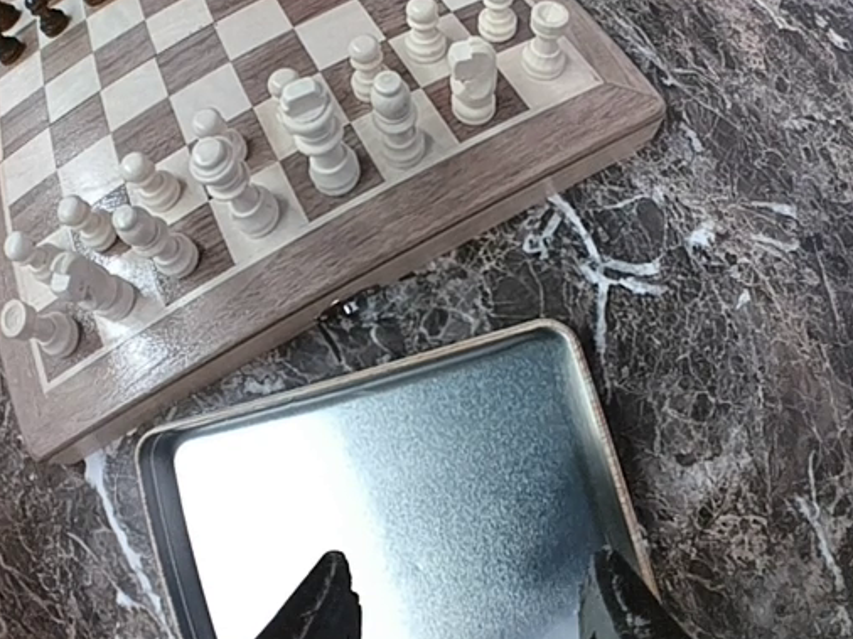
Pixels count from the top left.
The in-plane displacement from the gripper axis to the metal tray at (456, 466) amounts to 0.5 centimeters to the left and 5.4 centimeters down.
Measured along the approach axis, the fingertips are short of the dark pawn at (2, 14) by 20.4 centimeters.
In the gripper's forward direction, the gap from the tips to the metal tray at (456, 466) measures 8.8 centimeters.
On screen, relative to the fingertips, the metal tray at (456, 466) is higher.
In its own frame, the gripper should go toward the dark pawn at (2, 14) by 26.0 centimeters to the left and 12.7 centimeters up.
